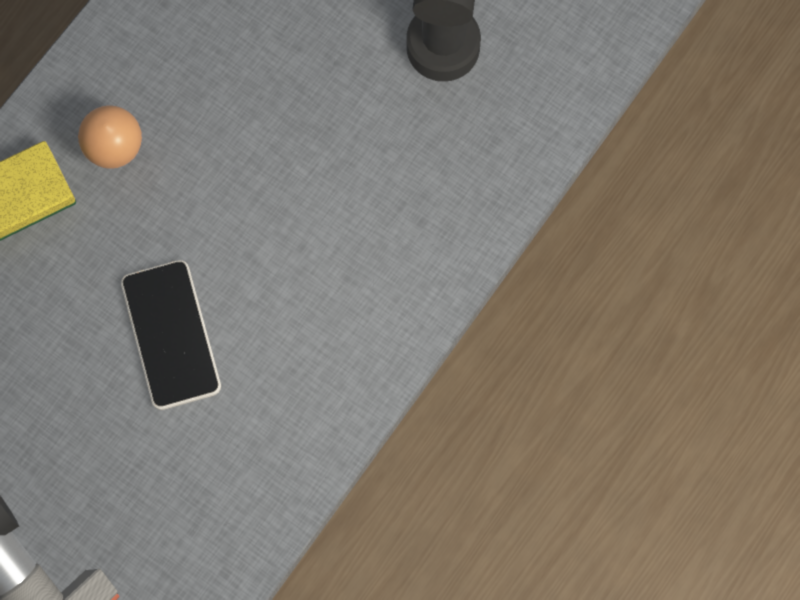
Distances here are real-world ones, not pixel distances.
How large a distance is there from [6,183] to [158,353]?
246 mm

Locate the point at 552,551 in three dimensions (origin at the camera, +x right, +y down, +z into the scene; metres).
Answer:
(0.225, 0.370, 2.715)

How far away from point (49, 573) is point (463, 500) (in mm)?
984

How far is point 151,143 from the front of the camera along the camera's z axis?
199.1 cm

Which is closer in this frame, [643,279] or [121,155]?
[121,155]

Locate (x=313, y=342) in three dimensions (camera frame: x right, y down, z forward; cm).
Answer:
(-9.0, 4.4, 192.8)

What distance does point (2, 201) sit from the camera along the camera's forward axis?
1.946 meters

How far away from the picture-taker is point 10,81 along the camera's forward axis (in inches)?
115.25

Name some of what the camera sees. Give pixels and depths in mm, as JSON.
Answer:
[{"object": "phone", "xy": [170, 335], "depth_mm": 1922}]

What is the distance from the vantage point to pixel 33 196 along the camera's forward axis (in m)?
1.948

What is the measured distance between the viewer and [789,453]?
2755 mm

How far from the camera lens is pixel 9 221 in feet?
6.365

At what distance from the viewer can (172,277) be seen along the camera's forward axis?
76.38 inches

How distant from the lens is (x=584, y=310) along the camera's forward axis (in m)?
2.819

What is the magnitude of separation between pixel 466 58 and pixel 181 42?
0.315m

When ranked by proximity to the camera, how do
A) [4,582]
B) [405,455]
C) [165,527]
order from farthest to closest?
[405,455] → [165,527] → [4,582]

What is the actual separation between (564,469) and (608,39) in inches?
35.57

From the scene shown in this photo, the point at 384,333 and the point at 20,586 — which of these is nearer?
the point at 20,586
